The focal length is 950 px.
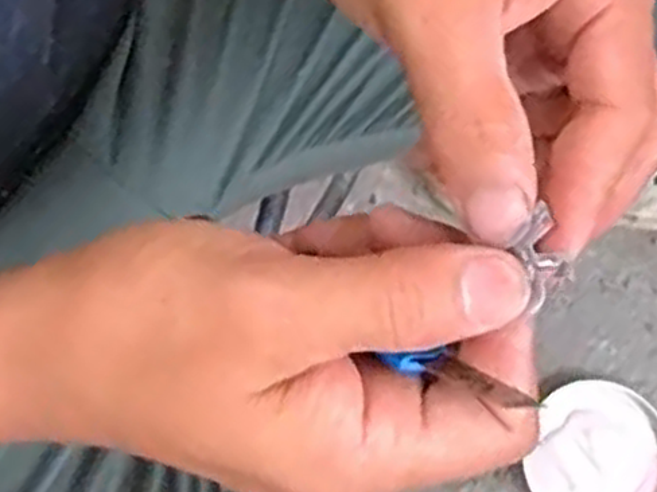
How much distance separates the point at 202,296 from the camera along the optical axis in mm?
206

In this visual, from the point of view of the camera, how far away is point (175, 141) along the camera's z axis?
1.228 ft

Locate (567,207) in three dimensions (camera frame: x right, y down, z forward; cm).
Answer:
(5.4, -0.9, 21.3)

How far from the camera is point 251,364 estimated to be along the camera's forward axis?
202 millimetres

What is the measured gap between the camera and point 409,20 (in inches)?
7.93

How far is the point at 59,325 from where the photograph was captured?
214 millimetres

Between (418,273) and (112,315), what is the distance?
6.7 centimetres

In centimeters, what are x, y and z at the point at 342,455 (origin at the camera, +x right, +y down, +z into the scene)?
(0.3, 4.4, 20.7)

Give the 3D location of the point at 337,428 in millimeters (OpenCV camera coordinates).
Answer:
(2, 38, 206)

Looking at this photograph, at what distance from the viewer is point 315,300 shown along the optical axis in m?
0.20

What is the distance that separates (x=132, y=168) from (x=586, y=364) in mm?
452

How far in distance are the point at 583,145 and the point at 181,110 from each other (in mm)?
202

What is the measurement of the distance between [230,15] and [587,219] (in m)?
0.20

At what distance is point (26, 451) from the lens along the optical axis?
1.090 ft

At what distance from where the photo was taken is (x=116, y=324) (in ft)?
0.69

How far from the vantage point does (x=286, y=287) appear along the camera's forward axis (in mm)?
202
